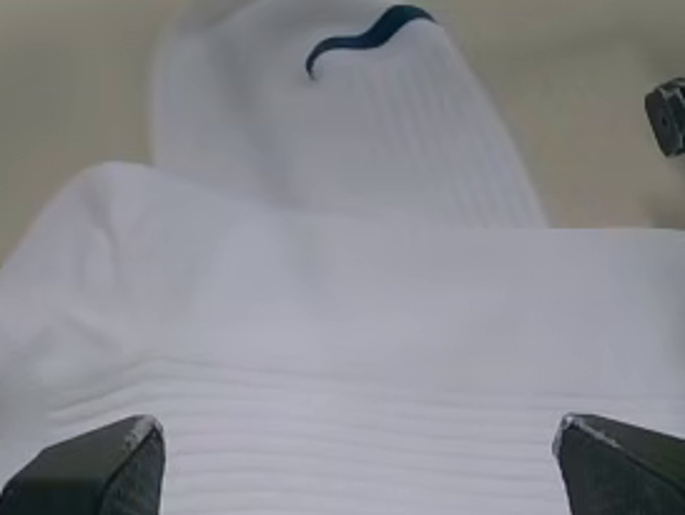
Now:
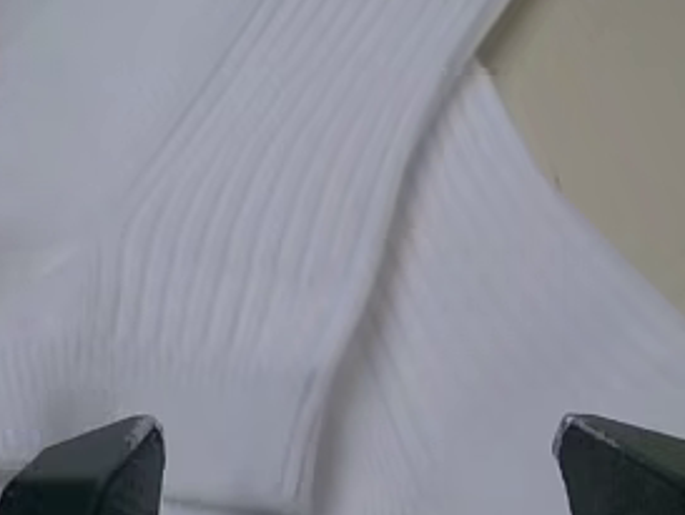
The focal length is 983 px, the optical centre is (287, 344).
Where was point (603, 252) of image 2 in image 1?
[633, 387]
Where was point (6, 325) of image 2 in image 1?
[147, 391]
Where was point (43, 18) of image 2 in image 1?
[183, 145]
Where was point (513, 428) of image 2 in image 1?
[557, 514]
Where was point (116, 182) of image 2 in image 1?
[243, 286]
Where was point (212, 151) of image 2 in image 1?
[323, 272]
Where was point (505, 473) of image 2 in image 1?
out of view
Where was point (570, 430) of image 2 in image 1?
on the gripper
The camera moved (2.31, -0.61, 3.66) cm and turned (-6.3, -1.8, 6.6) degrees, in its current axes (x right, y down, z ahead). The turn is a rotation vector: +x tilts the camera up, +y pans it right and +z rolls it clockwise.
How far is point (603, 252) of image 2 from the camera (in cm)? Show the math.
Same point in image 1: (633, 387)
Lens distortion: small
Without the rotation = (633, 387) rotated by (6.3, 1.8, -6.6) degrees = (666, 236)
Shift in x = 666 − 603 = 63 px
Pixels from centre = 666 − 287 = 379 px
Depth = (focal length × move right − pixels from centre × move ahead) ÷ shift = (983 × 2.31 − 379 × 3.66) ÷ 63 = (2270.73 − 1387.14) ÷ 63 = 883.59 ÷ 63 = 14.0 cm
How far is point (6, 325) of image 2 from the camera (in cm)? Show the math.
Same point in image 1: (147, 391)
Lens distortion: small
Without the rotation = (147, 391) rotated by (6.3, 1.8, -6.6) degrees = (178, 297)
Shift in x = 178 − 6 = 172 px
Pixels from centre = 178 − 287 = -109 px
Depth = (focal length × move right − pixels from centre × move ahead) ÷ shift = (983 × 2.31 − (-109) × 3.66) ÷ 172 = (2270.73 − (-398.94)) ÷ 172 = 2669.67 ÷ 172 = 15.5 cm
